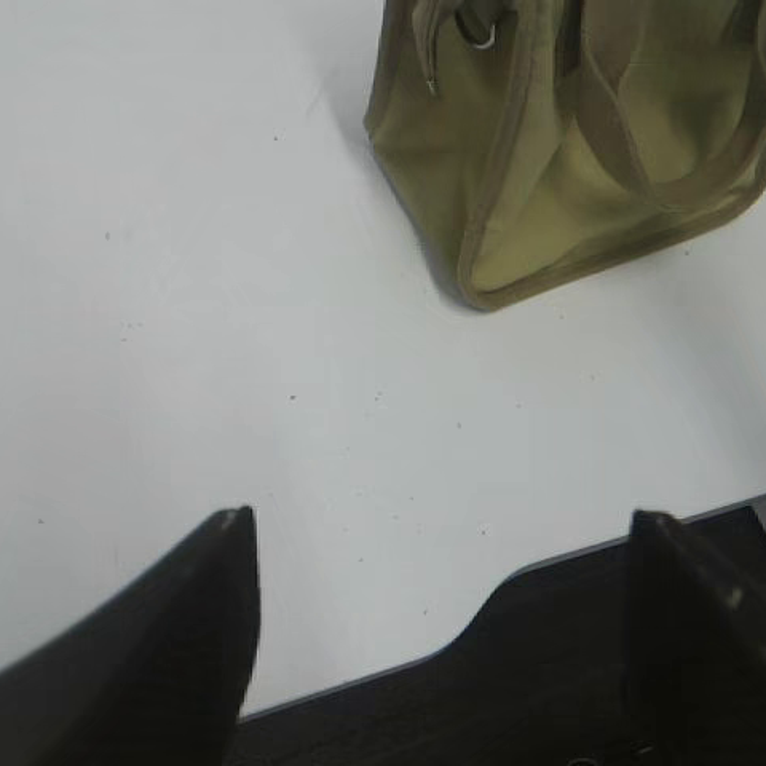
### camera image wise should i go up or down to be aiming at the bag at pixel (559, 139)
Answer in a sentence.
To be aimed dead at the bag at pixel (559, 139), I should move in my camera view up.

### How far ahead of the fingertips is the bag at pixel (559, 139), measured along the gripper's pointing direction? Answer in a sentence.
The approach depth from the fingertips to the bag at pixel (559, 139) is about 289 mm.

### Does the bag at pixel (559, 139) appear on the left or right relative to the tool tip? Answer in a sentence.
Aligning the TCP with the bag at pixel (559, 139) requires a shift to the right.

